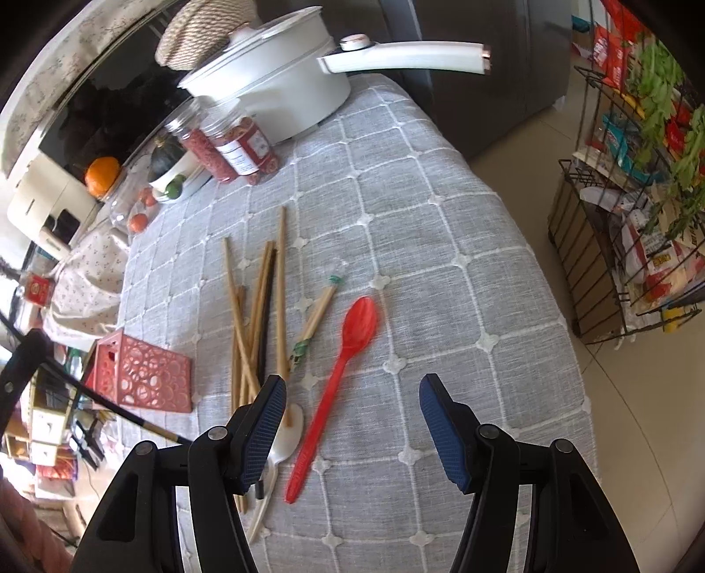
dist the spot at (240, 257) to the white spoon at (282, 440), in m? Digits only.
0.204
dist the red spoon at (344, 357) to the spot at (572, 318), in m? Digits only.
0.482
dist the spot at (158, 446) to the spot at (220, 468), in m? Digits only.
0.306
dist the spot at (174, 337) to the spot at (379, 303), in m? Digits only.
0.260
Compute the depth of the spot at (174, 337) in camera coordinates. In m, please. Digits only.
0.288
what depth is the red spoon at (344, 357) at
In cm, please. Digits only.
20.7
